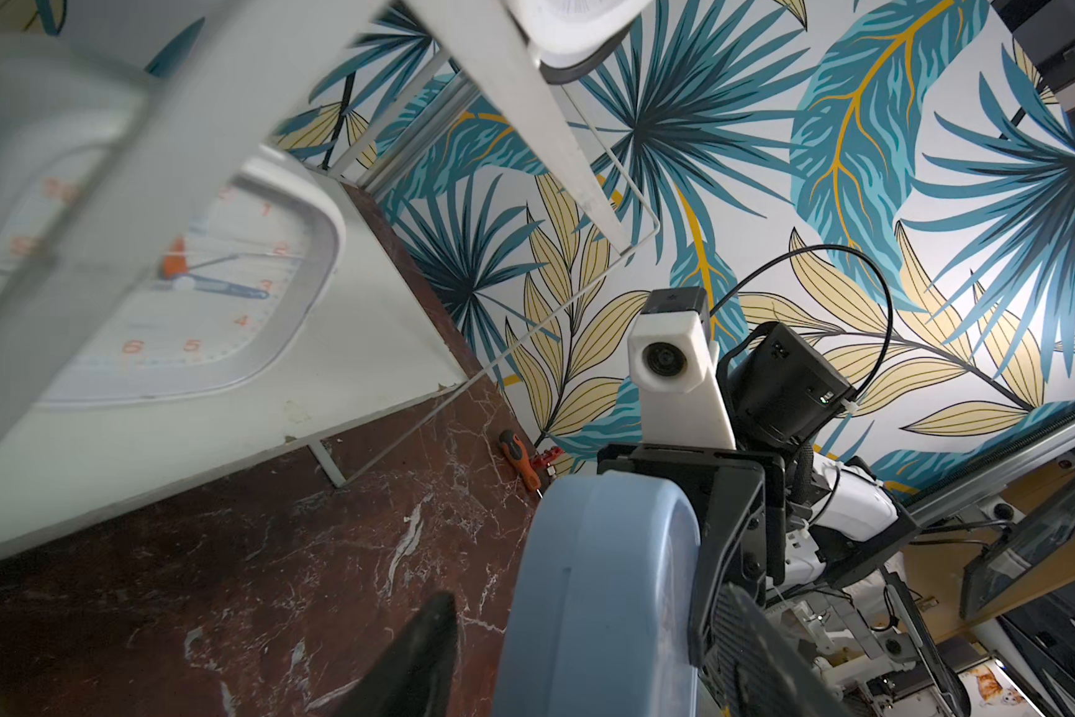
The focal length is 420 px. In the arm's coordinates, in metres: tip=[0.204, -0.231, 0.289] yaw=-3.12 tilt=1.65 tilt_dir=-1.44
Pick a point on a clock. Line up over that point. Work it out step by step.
Clock: at (211, 315)
Spot straight below the gripper: (516, 649)
Error right in the image ~ -0.119 m
Error up in the image ~ 0.074 m
Image right, in the arm's axes = (cos(yaw), sin(yaw)) = (cos(-3.12), sin(-3.12)) = (-1.000, -0.022)
Image up, in the arm's axes = (-sin(yaw), cos(yaw)) = (0.022, -1.000)
Move = error right * image right + error up * image up = -0.119 * (-1.000, -0.022) + 0.074 * (0.022, -1.000) = (0.121, -0.071) m
New position = tip + move = (0.204, -0.231) + (0.121, -0.071) = (0.325, -0.302) m
Distance to move = sqrt(0.121**2 + (-0.071)**2) = 0.140 m
Already lined up (within 0.02 m)? 0.140 >= 0.02, so no
